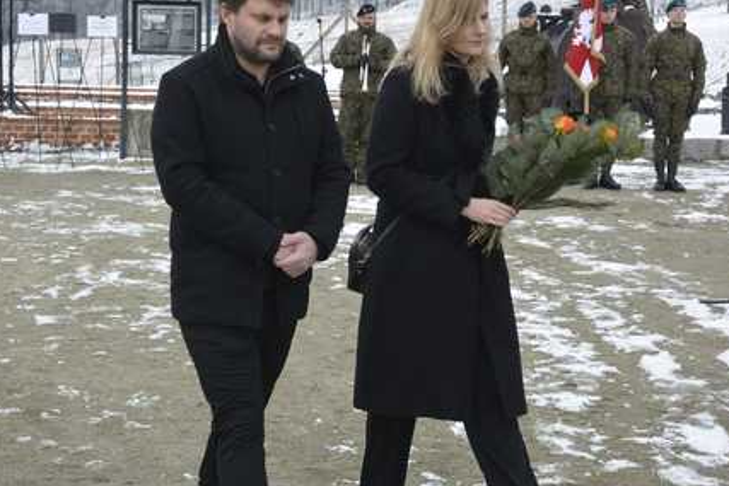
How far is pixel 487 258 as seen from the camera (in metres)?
3.59

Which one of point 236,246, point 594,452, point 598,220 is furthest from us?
point 598,220

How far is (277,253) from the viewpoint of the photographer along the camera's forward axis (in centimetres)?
320

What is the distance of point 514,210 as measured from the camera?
140 inches

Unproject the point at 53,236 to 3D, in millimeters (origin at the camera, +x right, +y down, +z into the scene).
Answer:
(-2369, -52, 9804)

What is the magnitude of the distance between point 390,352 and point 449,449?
124 centimetres

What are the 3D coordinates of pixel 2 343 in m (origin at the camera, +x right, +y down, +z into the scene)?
(-1.77, 0.49, 6.29)

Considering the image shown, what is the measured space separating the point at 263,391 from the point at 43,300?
166 inches

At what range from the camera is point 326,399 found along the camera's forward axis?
544 cm

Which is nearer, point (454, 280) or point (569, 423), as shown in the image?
point (454, 280)

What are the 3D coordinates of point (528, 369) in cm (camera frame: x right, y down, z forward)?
(77, 59, 596)

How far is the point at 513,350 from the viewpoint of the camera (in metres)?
3.60

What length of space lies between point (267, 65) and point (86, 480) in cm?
175

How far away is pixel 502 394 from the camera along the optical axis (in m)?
3.52

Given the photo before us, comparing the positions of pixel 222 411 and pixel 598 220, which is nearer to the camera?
pixel 222 411

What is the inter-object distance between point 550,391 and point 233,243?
273 cm

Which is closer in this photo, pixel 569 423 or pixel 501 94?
pixel 501 94

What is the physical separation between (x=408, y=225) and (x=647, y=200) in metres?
9.27

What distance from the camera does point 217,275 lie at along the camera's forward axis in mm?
3243

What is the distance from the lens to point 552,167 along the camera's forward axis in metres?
3.48

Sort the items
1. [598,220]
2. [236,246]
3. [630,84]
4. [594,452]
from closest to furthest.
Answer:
[236,246] → [594,452] → [598,220] → [630,84]

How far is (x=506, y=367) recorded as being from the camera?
3556 mm

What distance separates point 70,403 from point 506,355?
7.68ft
